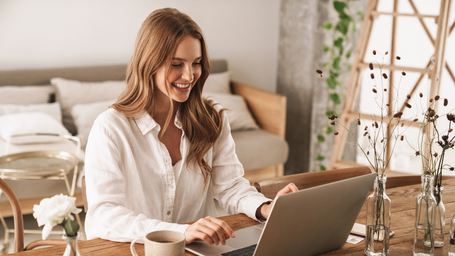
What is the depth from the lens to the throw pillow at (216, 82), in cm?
382.4
